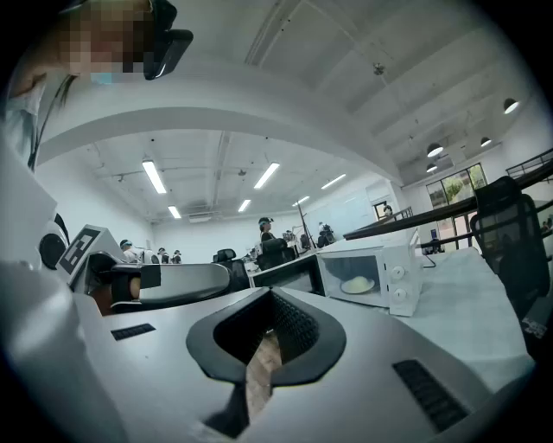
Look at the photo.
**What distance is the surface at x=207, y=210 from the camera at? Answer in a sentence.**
It's about 536 centimetres away.

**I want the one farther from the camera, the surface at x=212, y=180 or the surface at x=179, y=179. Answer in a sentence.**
The surface at x=212, y=180, it's more distant.

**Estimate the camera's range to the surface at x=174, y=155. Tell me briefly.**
About 245 centimetres from the camera.

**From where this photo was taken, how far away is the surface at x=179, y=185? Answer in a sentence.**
The surface at x=179, y=185 sits about 350 centimetres away.

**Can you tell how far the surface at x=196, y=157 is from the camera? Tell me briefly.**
Around 277 centimetres.

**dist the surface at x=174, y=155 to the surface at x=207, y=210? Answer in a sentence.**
The distance is about 316 centimetres.

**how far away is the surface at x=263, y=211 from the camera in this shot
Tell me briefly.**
Somewhere near 605 centimetres.

